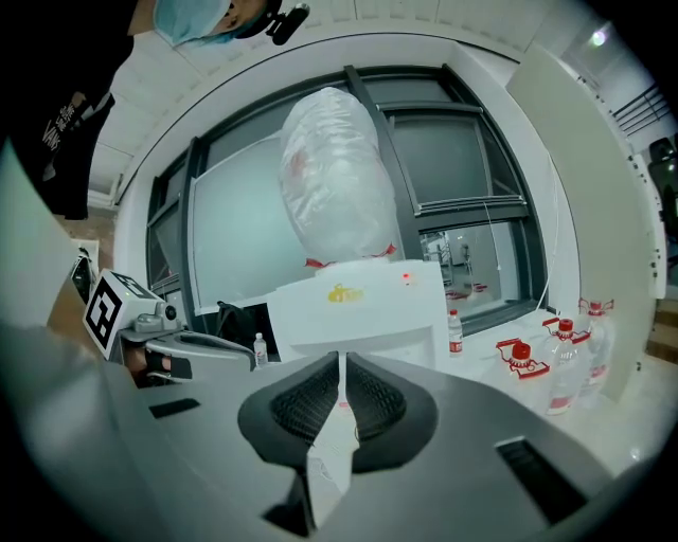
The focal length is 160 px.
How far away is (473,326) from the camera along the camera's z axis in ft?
2.49

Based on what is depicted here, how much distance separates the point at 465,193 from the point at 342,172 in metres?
1.08

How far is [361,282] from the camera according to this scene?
0.24 m

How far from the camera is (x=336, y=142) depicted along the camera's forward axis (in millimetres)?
271

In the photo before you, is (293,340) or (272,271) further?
(272,271)

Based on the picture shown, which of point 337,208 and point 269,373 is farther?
point 337,208

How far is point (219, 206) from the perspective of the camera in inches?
42.43

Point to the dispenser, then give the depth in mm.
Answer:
[360,302], 242 mm

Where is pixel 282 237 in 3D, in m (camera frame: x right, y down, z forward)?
(-0.379, -0.214, 0.980)

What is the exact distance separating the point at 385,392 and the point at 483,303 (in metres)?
1.59

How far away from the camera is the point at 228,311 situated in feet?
2.63

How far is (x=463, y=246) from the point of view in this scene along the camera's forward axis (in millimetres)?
1026

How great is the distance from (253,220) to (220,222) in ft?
1.15

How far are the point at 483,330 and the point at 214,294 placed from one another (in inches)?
75.09

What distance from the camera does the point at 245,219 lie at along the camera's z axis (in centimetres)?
103.0

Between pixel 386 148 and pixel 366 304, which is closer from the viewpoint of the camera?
pixel 366 304

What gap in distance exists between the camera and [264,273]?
3.304 feet

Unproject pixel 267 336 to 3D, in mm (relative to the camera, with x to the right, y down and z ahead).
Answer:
(-509, 451, 1000)
